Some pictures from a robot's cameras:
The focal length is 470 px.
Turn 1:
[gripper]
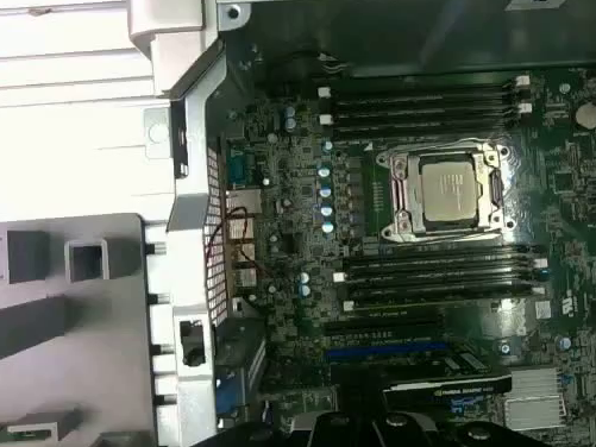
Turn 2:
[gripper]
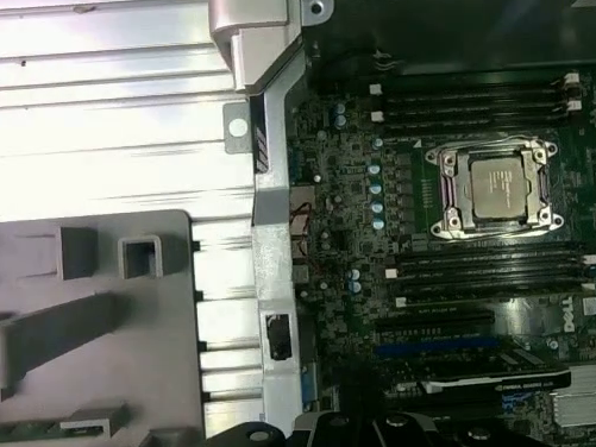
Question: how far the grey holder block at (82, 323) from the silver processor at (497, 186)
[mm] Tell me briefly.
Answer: It comes to 311 mm.

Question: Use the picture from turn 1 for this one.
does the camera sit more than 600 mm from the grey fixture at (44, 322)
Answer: nope

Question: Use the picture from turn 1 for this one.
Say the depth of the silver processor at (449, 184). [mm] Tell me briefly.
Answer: Looks like 344 mm.

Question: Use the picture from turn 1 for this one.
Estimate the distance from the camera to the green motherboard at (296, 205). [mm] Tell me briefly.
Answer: Depth: 357 mm.

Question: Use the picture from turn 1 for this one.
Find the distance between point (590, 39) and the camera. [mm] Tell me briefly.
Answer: It's about 296 mm away.

